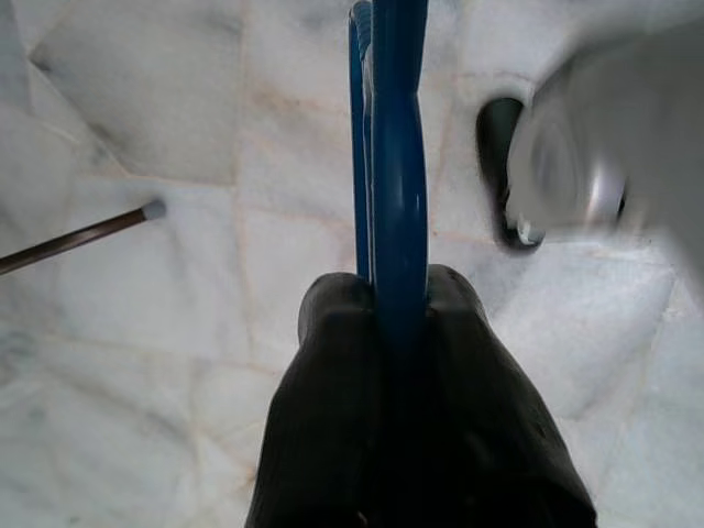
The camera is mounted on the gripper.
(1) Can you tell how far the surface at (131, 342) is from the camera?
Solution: 754 millimeters.
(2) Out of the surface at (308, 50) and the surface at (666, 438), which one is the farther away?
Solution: The surface at (666, 438).
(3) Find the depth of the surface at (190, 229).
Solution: 644 millimeters.
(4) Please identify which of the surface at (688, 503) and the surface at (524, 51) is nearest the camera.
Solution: The surface at (524, 51).
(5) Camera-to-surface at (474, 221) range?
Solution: 579 millimeters.
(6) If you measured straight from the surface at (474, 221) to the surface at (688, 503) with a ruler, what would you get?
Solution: 538 millimeters.
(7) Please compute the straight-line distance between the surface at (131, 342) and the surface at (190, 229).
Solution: 260 millimeters.
